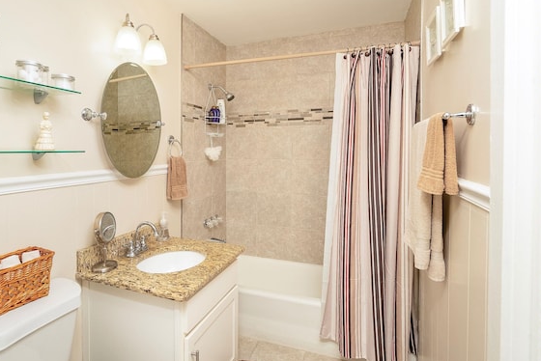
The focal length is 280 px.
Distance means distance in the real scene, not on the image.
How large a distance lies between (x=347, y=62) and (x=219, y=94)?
4.21ft

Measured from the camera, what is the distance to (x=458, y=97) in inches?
42.6

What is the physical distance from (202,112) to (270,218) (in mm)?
1183

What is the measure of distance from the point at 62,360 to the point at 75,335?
30 centimetres

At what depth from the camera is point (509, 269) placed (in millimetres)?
696

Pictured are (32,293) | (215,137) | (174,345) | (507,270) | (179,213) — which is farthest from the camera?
(215,137)

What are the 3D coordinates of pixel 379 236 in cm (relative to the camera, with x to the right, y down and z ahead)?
(65, 34, 173)

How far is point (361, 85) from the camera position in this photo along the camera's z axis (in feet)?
5.73

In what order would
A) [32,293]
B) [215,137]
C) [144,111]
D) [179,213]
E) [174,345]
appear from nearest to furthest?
[32,293]
[174,345]
[144,111]
[179,213]
[215,137]

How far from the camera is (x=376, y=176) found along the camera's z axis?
1723 millimetres

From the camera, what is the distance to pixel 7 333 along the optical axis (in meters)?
0.86

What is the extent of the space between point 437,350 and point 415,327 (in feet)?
1.44

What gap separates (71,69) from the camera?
127 cm

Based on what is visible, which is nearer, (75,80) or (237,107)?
(75,80)

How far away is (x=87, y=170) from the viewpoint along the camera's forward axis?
4.51 ft

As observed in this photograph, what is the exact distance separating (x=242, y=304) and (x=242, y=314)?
8cm

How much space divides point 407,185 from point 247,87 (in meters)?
1.74

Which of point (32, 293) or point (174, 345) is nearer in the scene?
point (32, 293)

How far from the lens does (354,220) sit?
69.5 inches

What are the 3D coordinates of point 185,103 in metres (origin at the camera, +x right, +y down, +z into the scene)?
(-0.66, -0.59, 2.10)

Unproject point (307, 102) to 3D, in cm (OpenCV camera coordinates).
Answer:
(33, -71, 256)

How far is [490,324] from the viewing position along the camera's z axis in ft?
2.51
